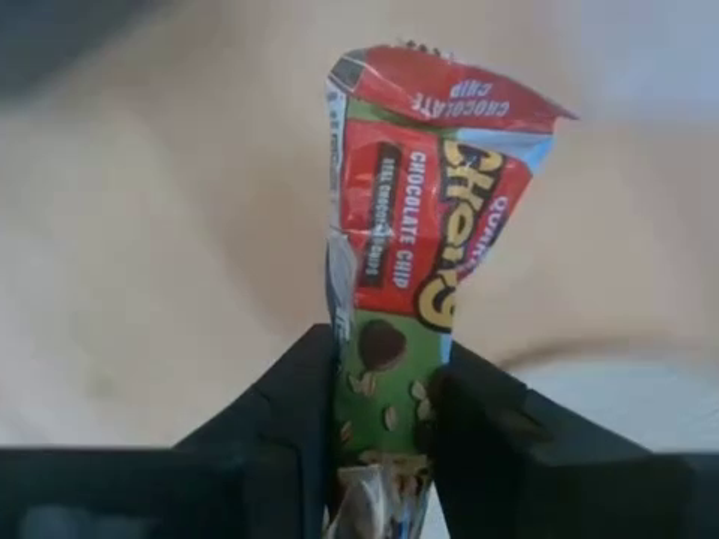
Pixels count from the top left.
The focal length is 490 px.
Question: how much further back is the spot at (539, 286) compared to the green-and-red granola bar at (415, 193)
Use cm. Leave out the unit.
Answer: 10.3

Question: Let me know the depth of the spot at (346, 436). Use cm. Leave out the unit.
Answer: 7.7

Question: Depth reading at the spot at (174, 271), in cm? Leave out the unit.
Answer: 15.4

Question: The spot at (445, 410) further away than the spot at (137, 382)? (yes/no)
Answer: no

